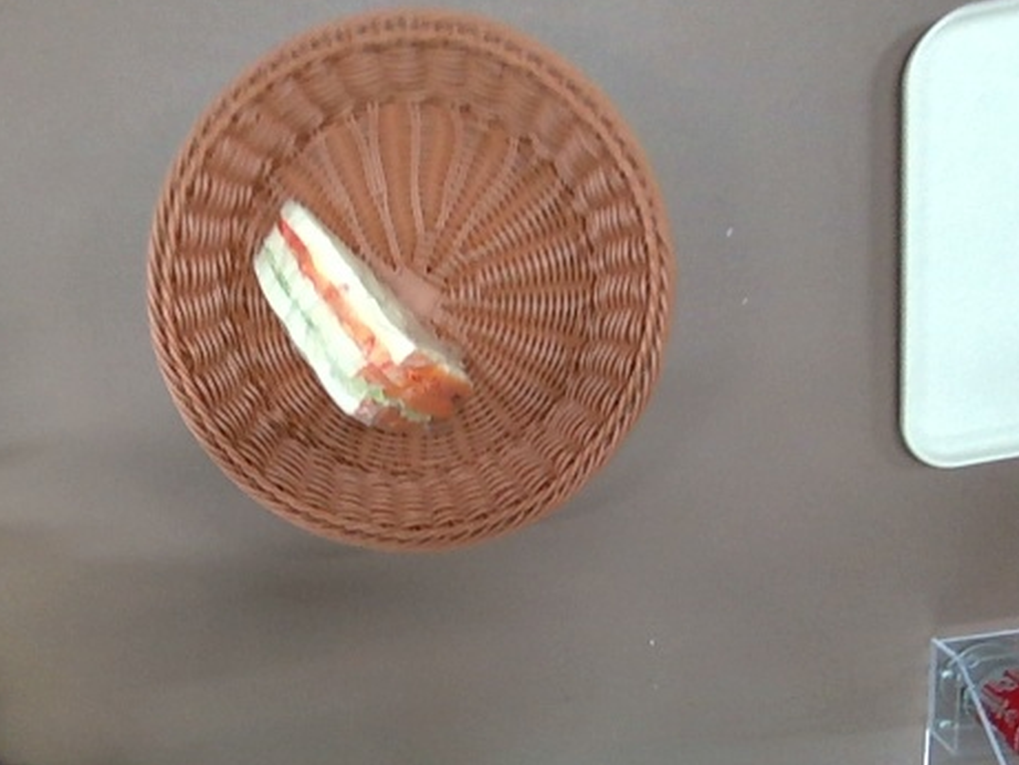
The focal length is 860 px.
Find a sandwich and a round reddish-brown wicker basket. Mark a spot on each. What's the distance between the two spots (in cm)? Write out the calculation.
Sandwich: pixel (354, 328), depth ~ 43.0 cm
Round reddish-brown wicker basket: pixel (575, 215), depth ~ 50.1 cm
Offset across the image ~ 14.9 cm
Depth offset = 50.1 - 43.0 = 7.1 cm
Distance = sqrt(offset across the image**2 + depth offset**2) = sqrt(14.9**2 + 7.1**2) = 16.5 cm
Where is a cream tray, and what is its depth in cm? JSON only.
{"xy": [1017, 237], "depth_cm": 51.3}
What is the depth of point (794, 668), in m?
0.608
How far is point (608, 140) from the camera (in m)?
0.449
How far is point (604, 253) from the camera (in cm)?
50.0
